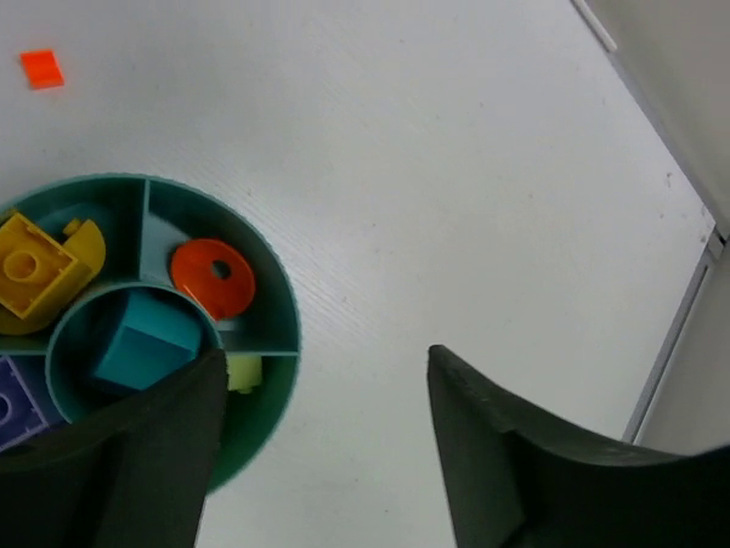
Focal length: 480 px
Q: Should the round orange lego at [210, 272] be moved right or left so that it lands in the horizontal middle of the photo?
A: right
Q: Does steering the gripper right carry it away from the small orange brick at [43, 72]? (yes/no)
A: yes
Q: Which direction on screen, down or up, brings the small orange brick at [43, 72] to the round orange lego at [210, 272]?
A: down
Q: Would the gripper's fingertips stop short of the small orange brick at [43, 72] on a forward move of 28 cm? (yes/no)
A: no
